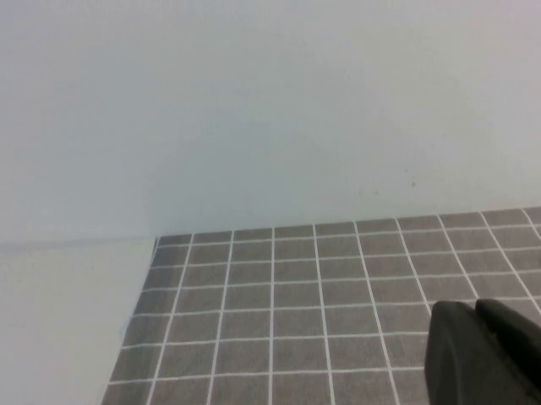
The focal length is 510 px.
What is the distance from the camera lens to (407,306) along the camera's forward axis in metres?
0.510

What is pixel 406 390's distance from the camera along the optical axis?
0.419 meters

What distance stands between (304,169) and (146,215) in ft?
0.690

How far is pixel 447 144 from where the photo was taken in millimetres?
609

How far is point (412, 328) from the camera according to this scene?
19.00 inches

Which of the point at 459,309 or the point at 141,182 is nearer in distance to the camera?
the point at 459,309

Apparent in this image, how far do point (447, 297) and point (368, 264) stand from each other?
94 mm

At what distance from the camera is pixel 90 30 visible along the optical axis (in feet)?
1.714

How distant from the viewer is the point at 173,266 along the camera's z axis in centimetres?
60.6

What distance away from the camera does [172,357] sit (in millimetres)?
472

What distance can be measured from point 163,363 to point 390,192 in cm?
34.7

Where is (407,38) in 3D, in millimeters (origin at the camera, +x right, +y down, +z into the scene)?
(145, -179, 535)

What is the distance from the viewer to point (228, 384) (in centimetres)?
43.8

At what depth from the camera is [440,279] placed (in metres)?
0.544

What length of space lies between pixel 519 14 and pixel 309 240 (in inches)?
13.10

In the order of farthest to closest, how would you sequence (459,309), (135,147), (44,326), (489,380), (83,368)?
1. (135,147)
2. (44,326)
3. (83,368)
4. (459,309)
5. (489,380)

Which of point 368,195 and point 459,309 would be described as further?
point 368,195

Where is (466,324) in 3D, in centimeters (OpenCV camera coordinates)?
(3.7, 2.2, 9.7)

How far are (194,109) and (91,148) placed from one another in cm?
13.2

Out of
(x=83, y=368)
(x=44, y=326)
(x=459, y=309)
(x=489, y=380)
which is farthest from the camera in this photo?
(x=44, y=326)

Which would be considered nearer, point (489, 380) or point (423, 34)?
point (489, 380)

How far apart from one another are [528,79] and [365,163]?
0.646ft

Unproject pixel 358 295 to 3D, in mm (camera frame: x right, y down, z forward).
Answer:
(94, 90, 531)
